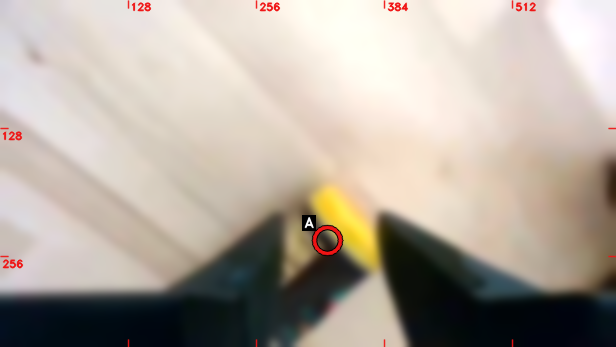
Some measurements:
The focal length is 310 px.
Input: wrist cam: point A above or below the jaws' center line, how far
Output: Down 0.8 inches
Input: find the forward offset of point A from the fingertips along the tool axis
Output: 0.9 inches
